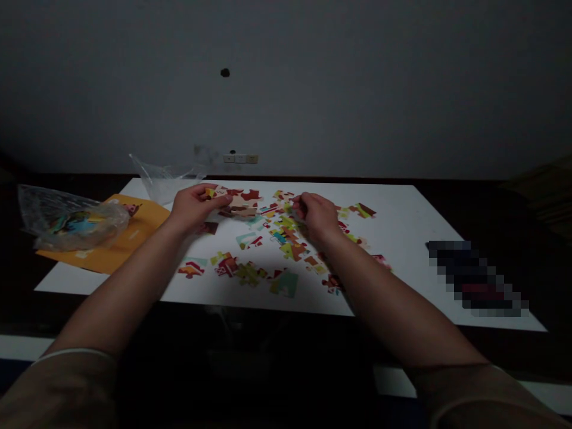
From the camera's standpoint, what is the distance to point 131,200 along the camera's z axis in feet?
1.228

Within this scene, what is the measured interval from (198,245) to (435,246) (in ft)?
1.677

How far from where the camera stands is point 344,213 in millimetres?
532

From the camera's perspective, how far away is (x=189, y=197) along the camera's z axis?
298mm

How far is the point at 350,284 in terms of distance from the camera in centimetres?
36.1

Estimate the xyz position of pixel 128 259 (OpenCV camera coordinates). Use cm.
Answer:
(-25.1, 9.8, 24.5)

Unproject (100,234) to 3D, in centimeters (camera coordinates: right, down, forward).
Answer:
(-35.2, 5.2, 27.6)

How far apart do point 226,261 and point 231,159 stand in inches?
45.43

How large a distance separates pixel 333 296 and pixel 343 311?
0.030 meters

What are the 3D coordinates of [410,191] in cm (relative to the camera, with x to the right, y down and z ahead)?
(34.2, -8.9, 63.8)

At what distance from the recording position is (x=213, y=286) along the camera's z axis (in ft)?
1.099

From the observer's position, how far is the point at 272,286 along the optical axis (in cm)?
35.9

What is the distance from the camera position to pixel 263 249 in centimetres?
41.2

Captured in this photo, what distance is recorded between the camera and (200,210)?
0.297m

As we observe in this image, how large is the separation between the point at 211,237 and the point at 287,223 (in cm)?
19.3

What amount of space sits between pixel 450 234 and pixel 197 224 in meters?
0.569

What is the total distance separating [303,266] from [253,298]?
12.9 cm

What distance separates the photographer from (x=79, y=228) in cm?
26.3
